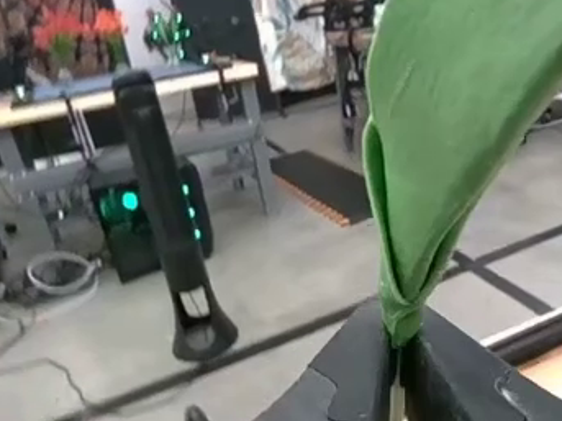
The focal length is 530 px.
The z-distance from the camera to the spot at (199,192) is 2855 millimeters.
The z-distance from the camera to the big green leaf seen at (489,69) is 65 millimeters.
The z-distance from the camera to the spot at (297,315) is 2169 millimeters.
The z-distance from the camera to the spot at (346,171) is 3775 millimeters.
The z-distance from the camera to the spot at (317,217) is 3104 millimeters.
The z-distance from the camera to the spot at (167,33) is 3082 millimeters.
